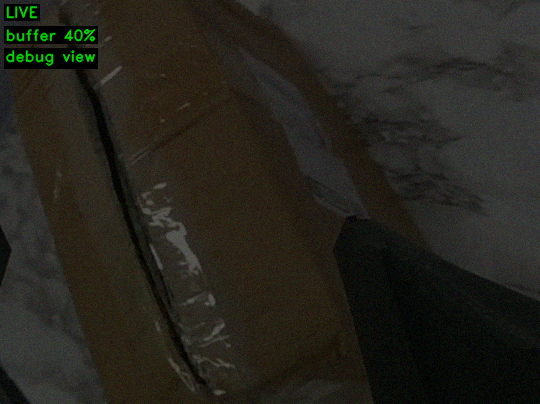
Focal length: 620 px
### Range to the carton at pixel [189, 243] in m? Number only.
0.290

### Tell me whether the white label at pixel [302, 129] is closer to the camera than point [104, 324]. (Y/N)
N

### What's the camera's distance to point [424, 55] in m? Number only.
0.477

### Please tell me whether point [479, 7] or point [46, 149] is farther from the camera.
point [479, 7]

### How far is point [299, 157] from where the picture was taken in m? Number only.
0.332

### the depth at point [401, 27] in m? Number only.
0.490

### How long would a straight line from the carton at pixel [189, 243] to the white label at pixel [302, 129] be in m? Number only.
0.120

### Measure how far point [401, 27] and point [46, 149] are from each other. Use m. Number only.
0.291

